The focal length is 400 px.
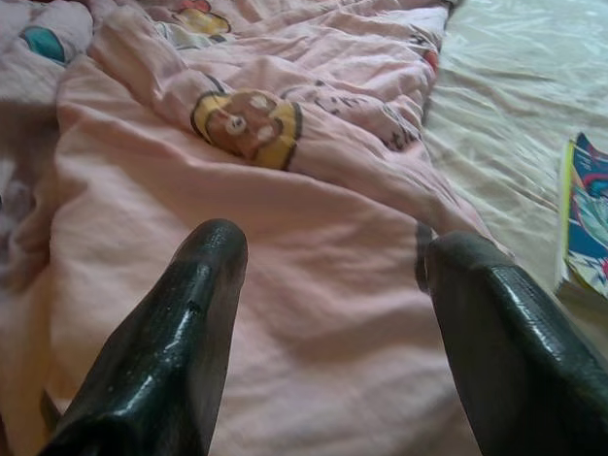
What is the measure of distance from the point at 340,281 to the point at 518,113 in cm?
38.9

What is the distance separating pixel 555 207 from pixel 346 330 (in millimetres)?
261

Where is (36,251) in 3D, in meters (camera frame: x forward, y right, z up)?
(0.229, -0.156, -0.014)

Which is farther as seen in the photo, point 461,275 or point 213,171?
point 213,171

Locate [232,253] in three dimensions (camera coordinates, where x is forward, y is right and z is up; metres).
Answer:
(0.091, -0.017, -0.006)

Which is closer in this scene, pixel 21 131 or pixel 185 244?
pixel 185 244

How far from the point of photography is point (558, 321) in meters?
0.061

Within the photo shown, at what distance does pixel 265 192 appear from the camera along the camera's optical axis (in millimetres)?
208

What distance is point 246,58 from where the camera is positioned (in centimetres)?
38.5

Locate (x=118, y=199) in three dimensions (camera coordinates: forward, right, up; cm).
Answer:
(20.5, -9.7, 1.5)

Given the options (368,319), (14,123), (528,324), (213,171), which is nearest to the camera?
(528,324)

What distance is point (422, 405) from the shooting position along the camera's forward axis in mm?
166

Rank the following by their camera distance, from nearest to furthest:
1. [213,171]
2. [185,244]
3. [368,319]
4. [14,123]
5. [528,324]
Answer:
[528,324], [185,244], [368,319], [213,171], [14,123]

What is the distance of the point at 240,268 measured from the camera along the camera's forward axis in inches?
3.87

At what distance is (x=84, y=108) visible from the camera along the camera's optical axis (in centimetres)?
23.8

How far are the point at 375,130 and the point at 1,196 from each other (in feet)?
0.739

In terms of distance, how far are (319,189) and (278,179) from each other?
2.3cm

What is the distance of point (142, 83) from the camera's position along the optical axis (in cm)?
25.8

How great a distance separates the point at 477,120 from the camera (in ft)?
1.417

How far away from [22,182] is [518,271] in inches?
10.75

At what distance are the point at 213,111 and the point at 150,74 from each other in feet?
0.197

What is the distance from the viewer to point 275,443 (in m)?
0.151
